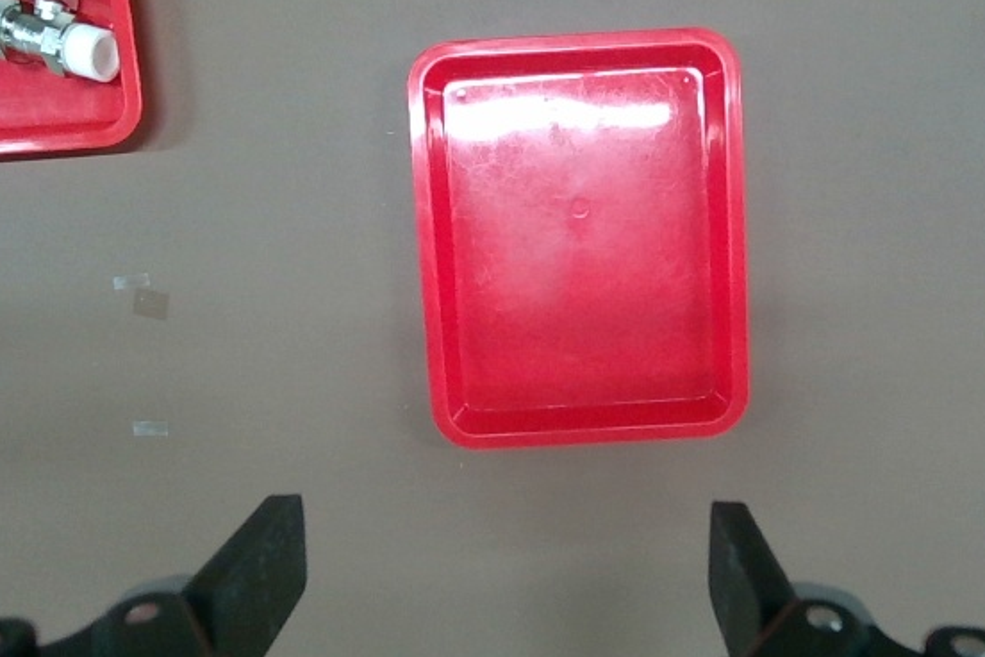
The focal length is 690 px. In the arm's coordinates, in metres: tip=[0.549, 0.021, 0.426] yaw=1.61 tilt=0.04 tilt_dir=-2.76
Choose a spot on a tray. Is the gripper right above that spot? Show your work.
Tray: at (580, 166)
Where the gripper would land: (549, 294)
Offset right in the image ~ 0.028 m
Offset up in the image ~ 0.107 m
Image right, in the arm's axes = (cos(yaw), sin(yaw)) = (cos(1.61), sin(1.61)) = (-0.039, 0.999)
Image up, in the arm's axes = (-sin(yaw), cos(yaw)) = (-0.999, -0.039)
Move = offset right * image right + offset up * image up = 0.028 * (-0.039, 0.999) + 0.107 * (-0.999, -0.039) = (-0.108, 0.024) m
Goal = tip + move = (0.549, 0.021) + (-0.108, 0.024) = (0.441, 0.045) m
Distance to move = sqrt((-0.108)**2 + 0.024**2) = 0.111 m
Lined up (within 0.02 m)? 0.111 >= 0.02, so no
